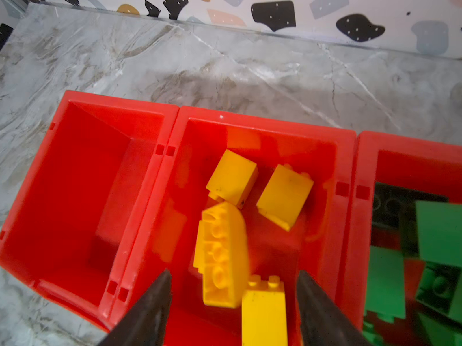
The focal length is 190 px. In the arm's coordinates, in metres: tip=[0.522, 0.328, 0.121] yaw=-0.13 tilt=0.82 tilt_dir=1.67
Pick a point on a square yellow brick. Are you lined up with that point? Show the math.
Square yellow brick: pixel (264, 302)
Going straight down, the gripper lands at: (251, 265)
Gap right in the image ≈ 0.010 m
Gap up in the image ≈ -0.022 m
Image right, in the arm's axes = (cos(yaw), sin(yaw)) = (cos(-0.13), sin(-0.13)) = (0.992, -0.130)
Image up, in the arm's axes = (-sin(yaw), cos(yaw)) = (0.130, 0.992)
Move = gap right × image right + gap up × image up = 0.010 × (0.992, -0.130) + (-0.022) × (0.130, 0.992) = (0.007, -0.023) m
Goal = tip + move = (0.522, 0.328) + (0.007, -0.023) = (0.529, 0.305) m
Length of the move = √(0.007² + (-0.023)²) = 0.024 m
Lined up (within 0.02 m)? 0.024 ≥ 0.02, so no
